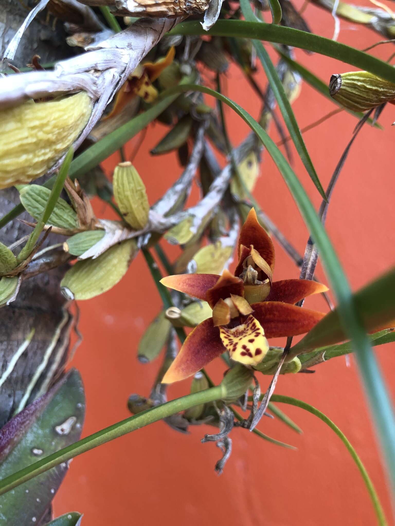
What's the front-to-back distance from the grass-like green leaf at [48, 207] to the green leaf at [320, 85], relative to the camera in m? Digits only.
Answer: 0.064
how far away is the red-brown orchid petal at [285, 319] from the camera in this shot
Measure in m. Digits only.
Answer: 0.132
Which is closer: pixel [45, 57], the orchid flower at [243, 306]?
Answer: orchid flower at [243, 306]
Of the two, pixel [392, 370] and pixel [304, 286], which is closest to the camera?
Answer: pixel [304, 286]
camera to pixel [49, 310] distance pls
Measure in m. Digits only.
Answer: 0.195
